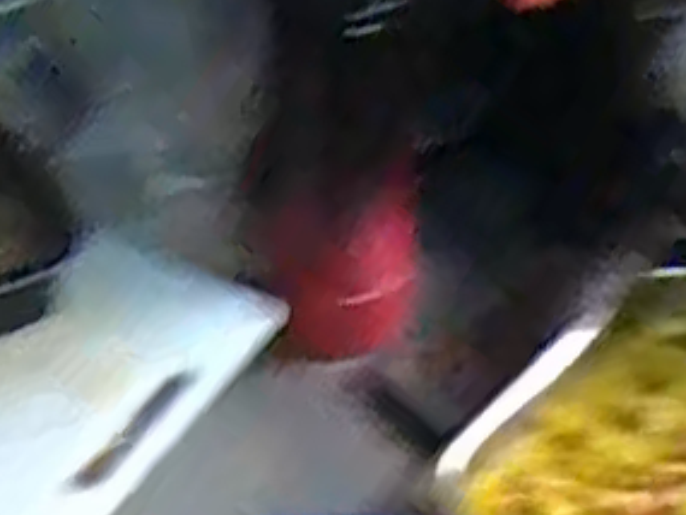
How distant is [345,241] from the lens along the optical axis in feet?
2.33

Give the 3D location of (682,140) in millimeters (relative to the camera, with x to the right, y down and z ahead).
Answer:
(180, -62, 721)

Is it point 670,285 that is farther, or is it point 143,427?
point 670,285

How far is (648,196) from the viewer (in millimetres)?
766

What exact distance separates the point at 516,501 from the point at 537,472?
0.077 feet

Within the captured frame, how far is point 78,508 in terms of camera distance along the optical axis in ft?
1.93

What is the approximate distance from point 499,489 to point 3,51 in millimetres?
345

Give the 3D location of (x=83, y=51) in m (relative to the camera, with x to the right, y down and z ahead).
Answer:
(-0.140, -0.111, 0.710)

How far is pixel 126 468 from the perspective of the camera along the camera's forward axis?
605 mm

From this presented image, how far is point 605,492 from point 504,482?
45mm

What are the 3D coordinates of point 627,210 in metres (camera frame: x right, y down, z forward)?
(0.163, -0.027, 0.782)

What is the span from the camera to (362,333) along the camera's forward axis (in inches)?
28.35

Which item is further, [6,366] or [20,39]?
[20,39]

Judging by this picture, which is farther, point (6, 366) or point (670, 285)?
point (670, 285)

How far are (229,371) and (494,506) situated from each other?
0.14m

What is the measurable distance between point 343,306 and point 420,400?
0.210ft

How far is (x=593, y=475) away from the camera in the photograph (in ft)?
2.07

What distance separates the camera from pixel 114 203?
71.7 centimetres

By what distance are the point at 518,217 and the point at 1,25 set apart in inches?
12.96

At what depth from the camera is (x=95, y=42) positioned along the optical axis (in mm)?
709

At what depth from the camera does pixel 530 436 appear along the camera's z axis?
647 mm
